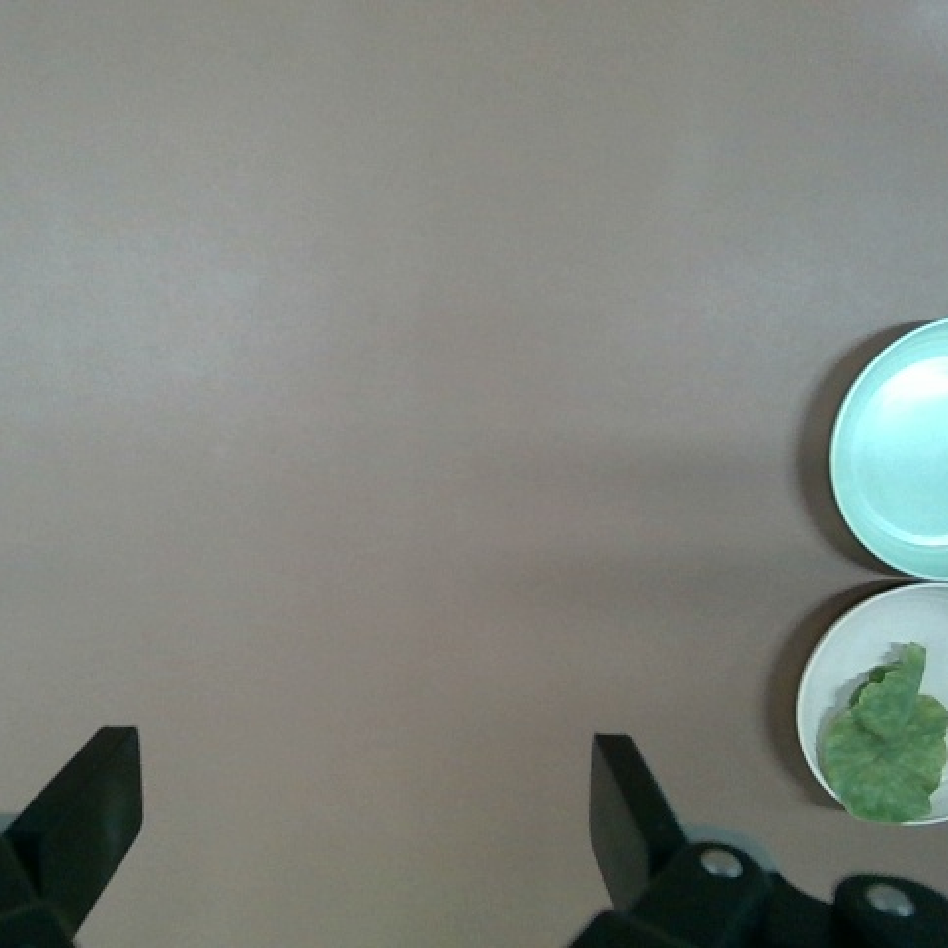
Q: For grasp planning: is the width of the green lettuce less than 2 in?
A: no
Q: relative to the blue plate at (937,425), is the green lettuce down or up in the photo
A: down
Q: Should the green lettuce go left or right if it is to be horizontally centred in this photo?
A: left
